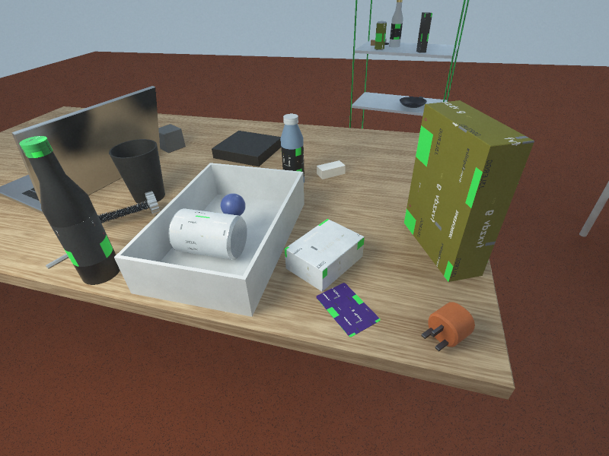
Taking 110 cm as the threshold, is the laptop near (87, 144) beyond it from the camera? True or false?
=> false
What's the z-distance of the charger near (450, 325) from the camera? Roughly is fine. Reply in plain English.
=> The estimated depth of the charger near (450, 325) from the camera is 43 cm.
How far apart are the spot at (115, 267) and the spot at (581, 236) in real space, point to point? Roughly is fine. Reply in plain English.
=> The straight-line distance between the spot at (115, 267) and the spot at (581, 236) is 185 cm.
Hey, which is nearer the camera, the bolt near (131, 210) or the box near (463, 185)? Reply in plain English.
=> Between the bolt near (131, 210) and the box near (463, 185), the one that comes first in depth is the box.
